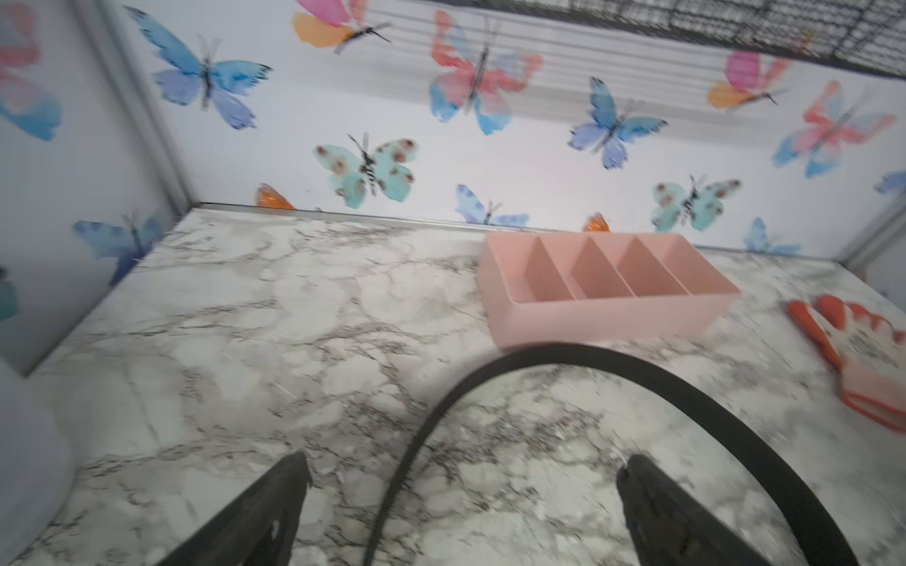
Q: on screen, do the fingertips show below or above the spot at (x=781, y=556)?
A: Above
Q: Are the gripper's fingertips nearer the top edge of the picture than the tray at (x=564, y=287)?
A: No
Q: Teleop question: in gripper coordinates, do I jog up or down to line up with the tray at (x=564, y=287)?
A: Down
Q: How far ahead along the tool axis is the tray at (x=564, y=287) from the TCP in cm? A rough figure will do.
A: Approximately 24 cm
